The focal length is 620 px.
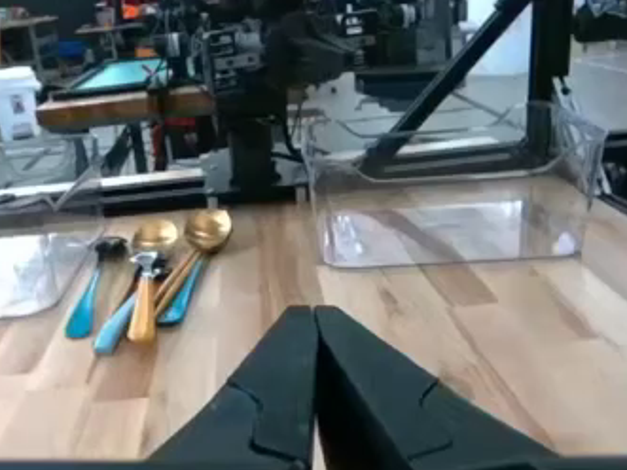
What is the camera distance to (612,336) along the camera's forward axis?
0.439 meters

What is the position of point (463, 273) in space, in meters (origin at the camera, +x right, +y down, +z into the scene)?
(0.127, 0.033, 0.542)

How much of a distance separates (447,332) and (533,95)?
424mm

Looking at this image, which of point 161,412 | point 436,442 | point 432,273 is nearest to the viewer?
point 436,442

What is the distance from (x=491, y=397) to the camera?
388 millimetres

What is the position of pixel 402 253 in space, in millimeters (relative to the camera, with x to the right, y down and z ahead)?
(82, 17, 584)

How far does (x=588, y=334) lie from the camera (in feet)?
1.454

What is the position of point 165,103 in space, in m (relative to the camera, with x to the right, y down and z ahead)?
(-0.415, -0.368, 1.682)

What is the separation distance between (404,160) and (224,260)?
0.292m

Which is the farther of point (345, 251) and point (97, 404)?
point (345, 251)

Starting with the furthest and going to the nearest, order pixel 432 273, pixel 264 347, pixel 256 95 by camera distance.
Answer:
pixel 256 95
pixel 432 273
pixel 264 347

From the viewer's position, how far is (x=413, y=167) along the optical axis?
2.562ft

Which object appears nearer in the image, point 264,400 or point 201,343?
point 264,400

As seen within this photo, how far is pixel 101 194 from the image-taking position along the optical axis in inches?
30.93

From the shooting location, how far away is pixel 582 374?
0.403m

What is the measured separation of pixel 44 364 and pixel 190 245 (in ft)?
0.674

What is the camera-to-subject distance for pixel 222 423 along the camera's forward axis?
0.064 m

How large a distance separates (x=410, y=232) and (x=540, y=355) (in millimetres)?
226

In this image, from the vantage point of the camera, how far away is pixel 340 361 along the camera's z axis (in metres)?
0.084

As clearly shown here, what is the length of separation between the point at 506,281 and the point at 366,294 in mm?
116

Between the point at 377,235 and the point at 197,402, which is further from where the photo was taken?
the point at 377,235

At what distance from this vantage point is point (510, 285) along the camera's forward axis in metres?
0.518

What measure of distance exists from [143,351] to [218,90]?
0.876 feet
